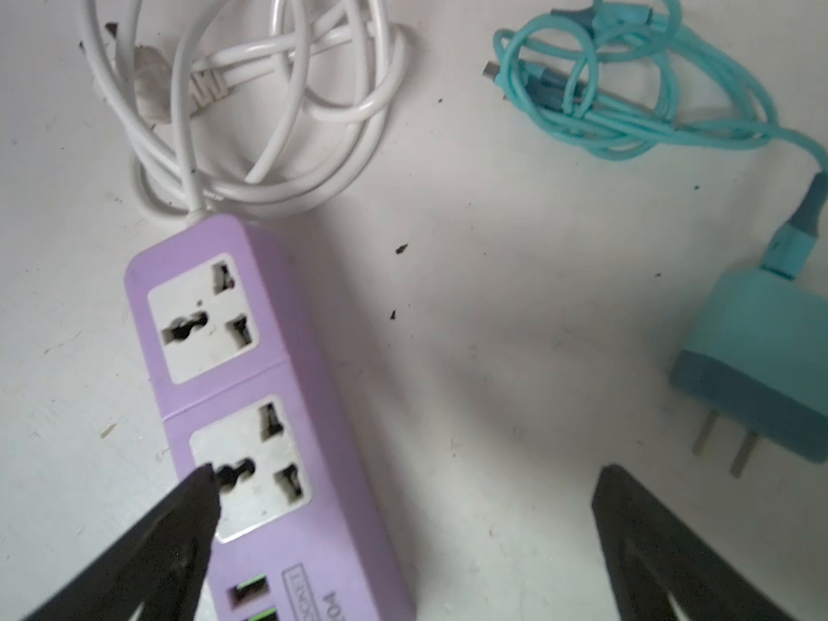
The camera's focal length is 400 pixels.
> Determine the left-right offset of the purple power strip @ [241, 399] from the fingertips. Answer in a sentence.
Taken left-right from the claw, the purple power strip @ [241, 399] is located 5.8cm to the left.
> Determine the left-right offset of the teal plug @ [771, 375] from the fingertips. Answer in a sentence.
Taken left-right from the claw, the teal plug @ [771, 375] is located 11.3cm to the right.
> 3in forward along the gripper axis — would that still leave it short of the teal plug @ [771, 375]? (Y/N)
N.
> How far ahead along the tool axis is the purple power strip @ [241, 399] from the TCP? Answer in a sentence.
The along-axis distance from the fingertips to the purple power strip @ [241, 399] works out to 3.9cm.
